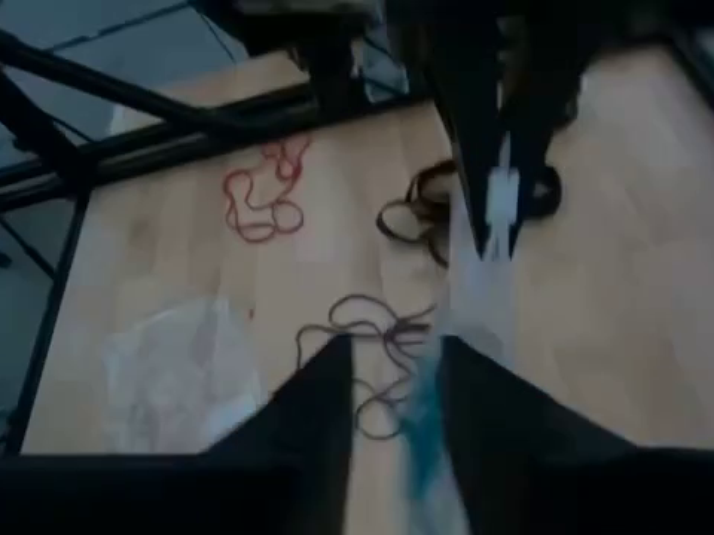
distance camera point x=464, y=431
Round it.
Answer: 3 in
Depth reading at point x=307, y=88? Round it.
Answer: 24 in
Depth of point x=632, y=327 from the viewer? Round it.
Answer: 15 in
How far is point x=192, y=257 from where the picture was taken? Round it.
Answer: 21 in
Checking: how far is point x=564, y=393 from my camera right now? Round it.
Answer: 15 in
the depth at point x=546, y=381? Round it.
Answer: 15 in
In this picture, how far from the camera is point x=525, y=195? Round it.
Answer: 6 in
